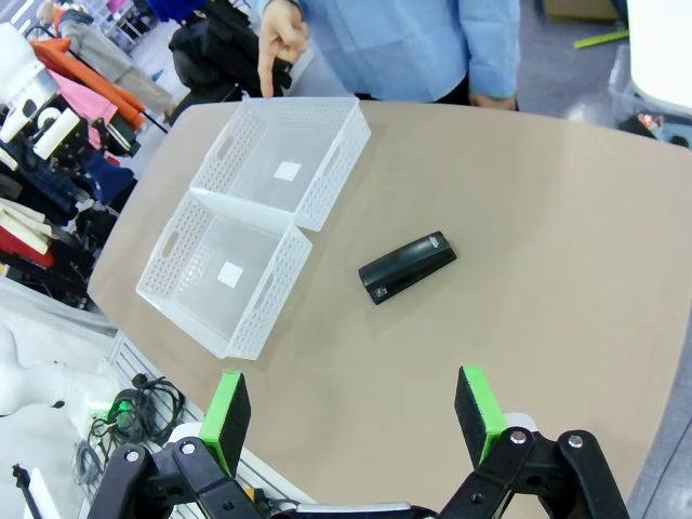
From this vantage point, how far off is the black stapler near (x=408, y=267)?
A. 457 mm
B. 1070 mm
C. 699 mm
A
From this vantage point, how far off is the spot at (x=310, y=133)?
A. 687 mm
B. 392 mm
A
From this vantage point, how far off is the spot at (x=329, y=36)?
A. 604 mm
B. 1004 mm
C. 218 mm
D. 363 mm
A
